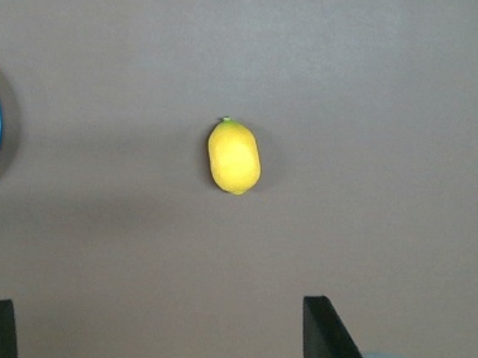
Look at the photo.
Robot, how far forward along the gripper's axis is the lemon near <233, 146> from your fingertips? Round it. Around 41 centimeters
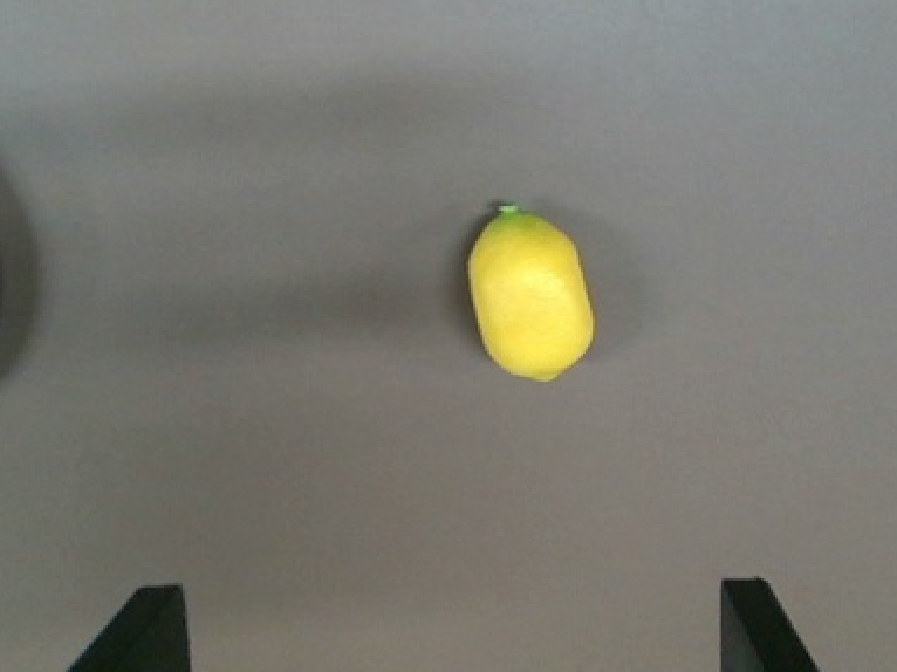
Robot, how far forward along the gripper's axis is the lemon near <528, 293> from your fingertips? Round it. Around 28 centimeters
